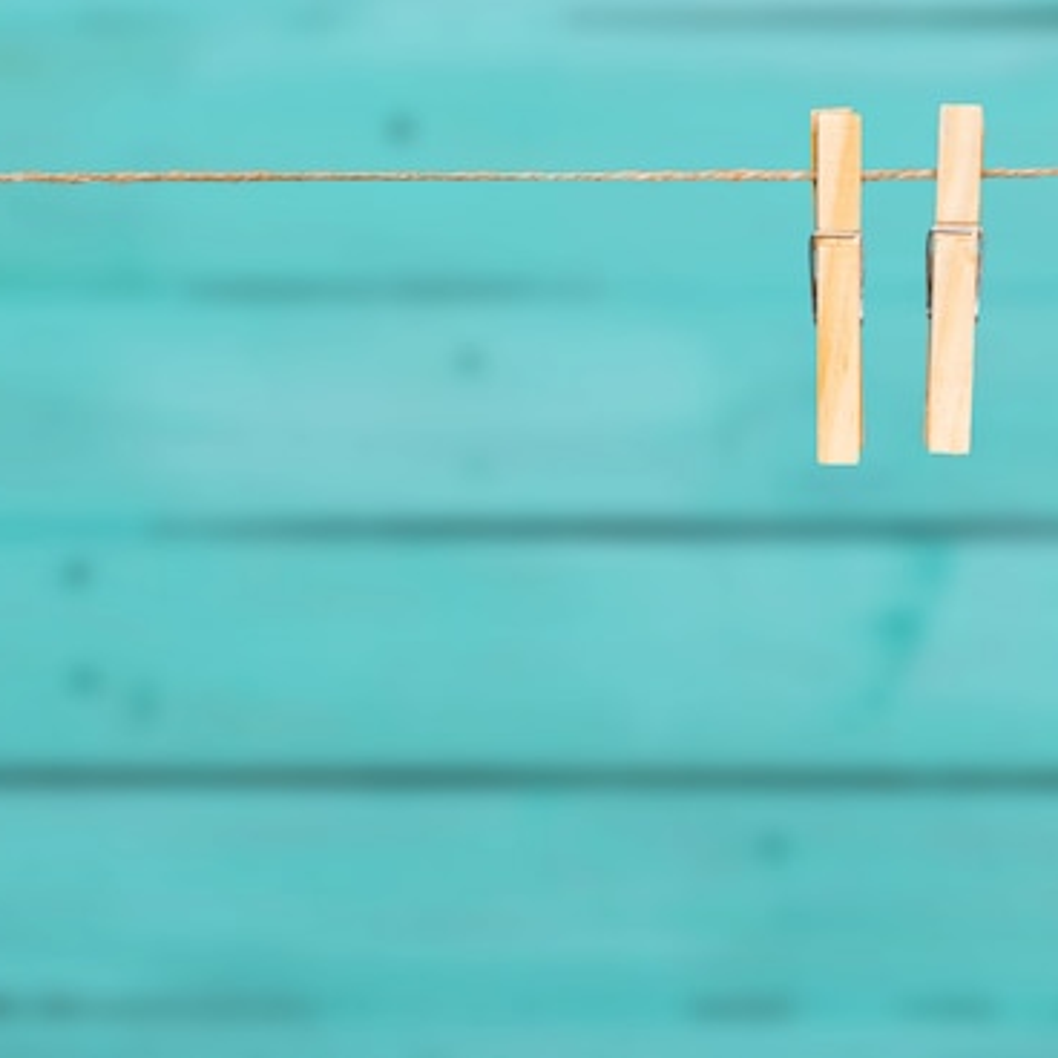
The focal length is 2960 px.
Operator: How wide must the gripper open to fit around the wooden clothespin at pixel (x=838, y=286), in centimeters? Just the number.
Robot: 1.0
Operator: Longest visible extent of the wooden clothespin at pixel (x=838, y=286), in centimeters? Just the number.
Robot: 7.2
